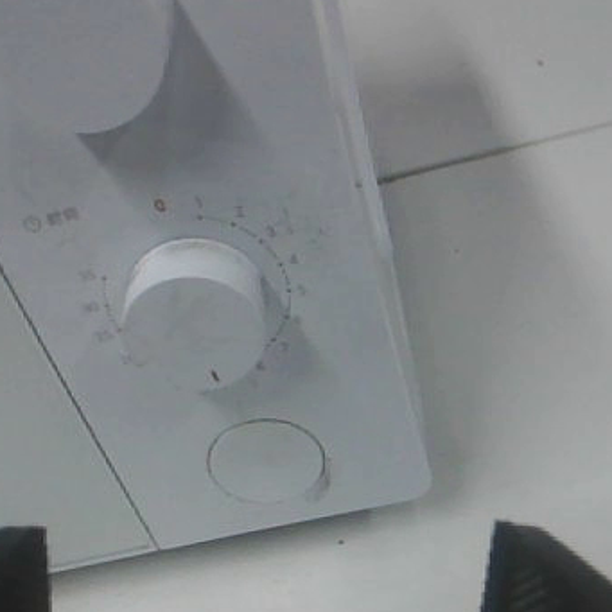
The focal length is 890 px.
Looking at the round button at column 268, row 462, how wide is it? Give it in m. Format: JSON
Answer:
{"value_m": 0.036}
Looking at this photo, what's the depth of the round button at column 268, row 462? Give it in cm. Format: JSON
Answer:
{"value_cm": 27.6}
